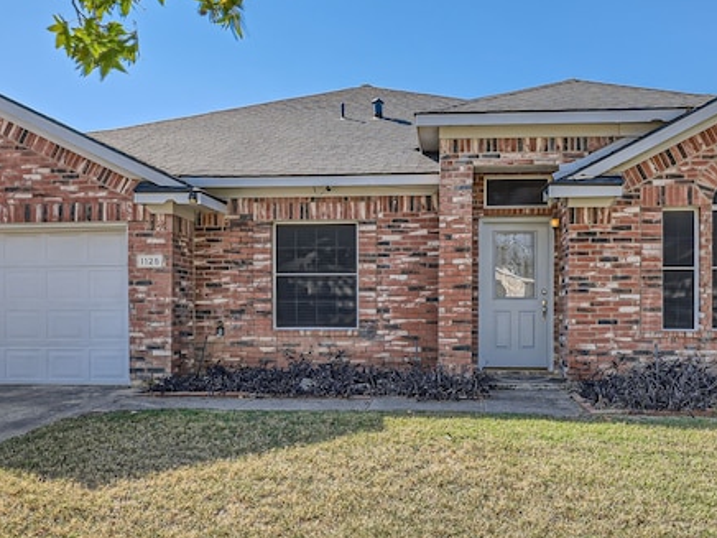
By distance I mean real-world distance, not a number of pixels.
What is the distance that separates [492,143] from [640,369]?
12.7ft

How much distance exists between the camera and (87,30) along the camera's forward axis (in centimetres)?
391

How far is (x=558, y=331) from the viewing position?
912 centimetres

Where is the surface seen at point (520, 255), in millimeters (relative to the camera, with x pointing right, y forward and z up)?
(2640, 9481, 214)

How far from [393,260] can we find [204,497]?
18.9 feet

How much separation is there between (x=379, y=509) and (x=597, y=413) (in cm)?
372

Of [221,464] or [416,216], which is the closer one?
[221,464]

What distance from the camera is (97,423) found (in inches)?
265

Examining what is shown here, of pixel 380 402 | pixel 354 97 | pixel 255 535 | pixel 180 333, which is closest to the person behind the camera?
pixel 255 535

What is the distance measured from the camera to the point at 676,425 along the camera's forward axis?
6182 mm

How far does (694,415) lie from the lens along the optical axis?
6.67m

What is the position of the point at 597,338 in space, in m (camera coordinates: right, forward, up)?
(3.39, 8.22, -0.98)

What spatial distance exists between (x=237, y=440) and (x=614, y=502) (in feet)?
11.3

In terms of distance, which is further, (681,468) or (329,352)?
(329,352)

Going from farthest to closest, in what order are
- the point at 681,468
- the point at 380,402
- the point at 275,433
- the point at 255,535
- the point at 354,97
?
the point at 354,97 > the point at 380,402 > the point at 275,433 > the point at 681,468 > the point at 255,535

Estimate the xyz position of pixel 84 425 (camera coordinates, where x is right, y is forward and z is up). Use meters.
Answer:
(-2.97, 6.67, -1.70)

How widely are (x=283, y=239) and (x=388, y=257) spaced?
1.80 m

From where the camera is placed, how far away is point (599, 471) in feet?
15.7

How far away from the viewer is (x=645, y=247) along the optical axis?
8.18 meters

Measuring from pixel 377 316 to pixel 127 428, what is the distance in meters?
4.33

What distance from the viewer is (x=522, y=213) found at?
935cm

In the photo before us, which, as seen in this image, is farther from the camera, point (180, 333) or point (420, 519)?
point (180, 333)

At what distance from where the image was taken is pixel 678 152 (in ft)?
26.2
